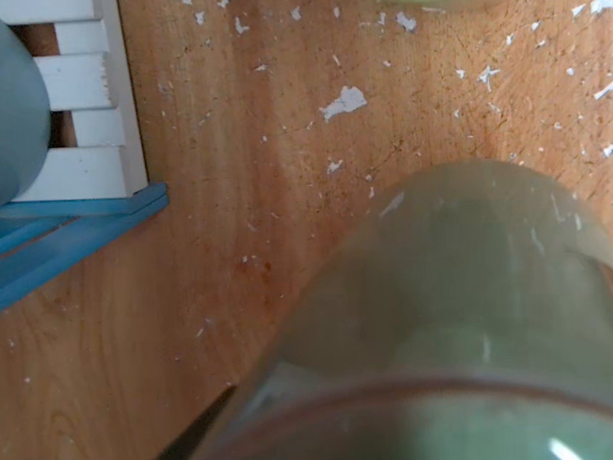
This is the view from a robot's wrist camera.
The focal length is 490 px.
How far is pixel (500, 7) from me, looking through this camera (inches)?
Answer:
Somewhere near 6.3 inches.
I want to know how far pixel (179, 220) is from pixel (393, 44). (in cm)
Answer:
Estimated: 11.8 centimeters.
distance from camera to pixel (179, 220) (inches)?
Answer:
That's 9.5 inches.
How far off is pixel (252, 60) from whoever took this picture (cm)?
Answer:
Pixel (252, 60) sits about 20.3 centimeters away.
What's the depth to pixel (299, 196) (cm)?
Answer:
Approximately 21.5 centimeters.
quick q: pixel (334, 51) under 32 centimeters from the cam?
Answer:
yes
